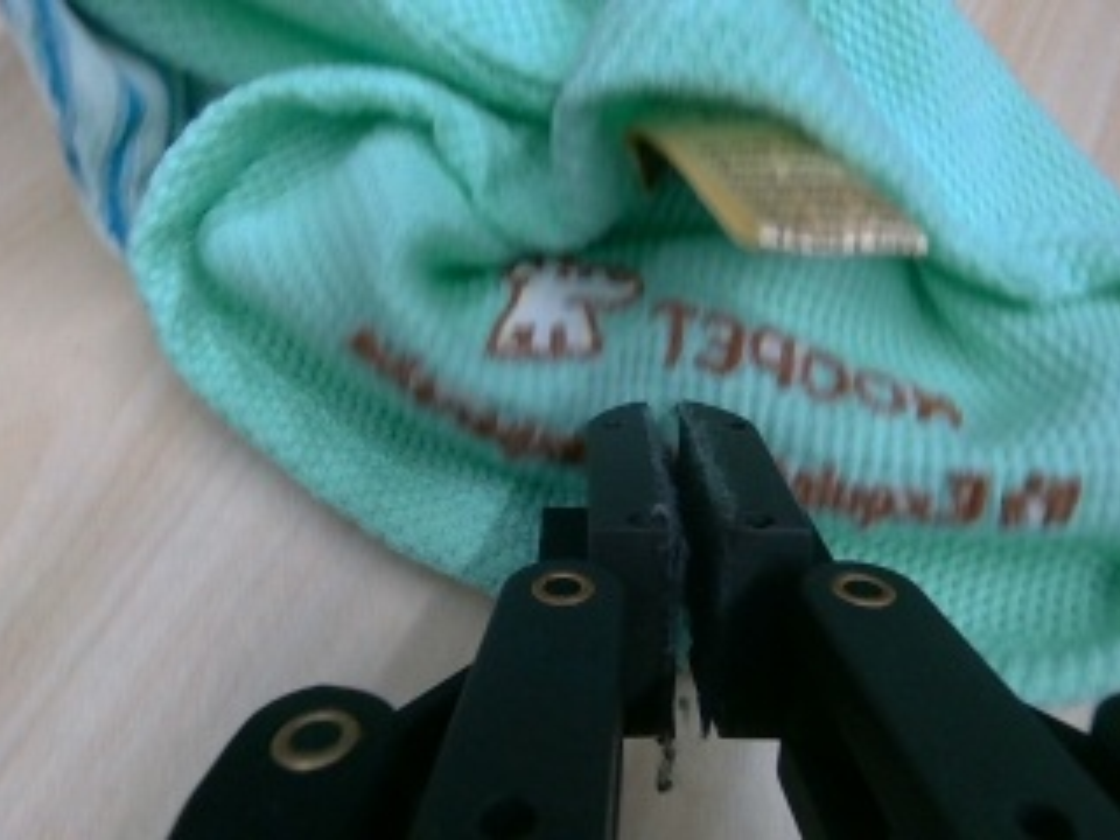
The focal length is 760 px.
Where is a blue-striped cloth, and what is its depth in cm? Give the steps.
Pixel: (110, 117)
Endpoints: (58, 125), (177, 74)
Size in the image = √((177 - 58)² + (125 - 74)²) = 129 px
Physical size ≈ 1.7 cm
Depth = focal length · physical size / size in the image = 760 · 1.7 / 129 = 10.0 cm
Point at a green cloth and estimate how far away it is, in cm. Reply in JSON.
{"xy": [1037, 400], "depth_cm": 10.1}
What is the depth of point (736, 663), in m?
0.071
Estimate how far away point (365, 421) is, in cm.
9.2
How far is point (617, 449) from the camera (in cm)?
8.2
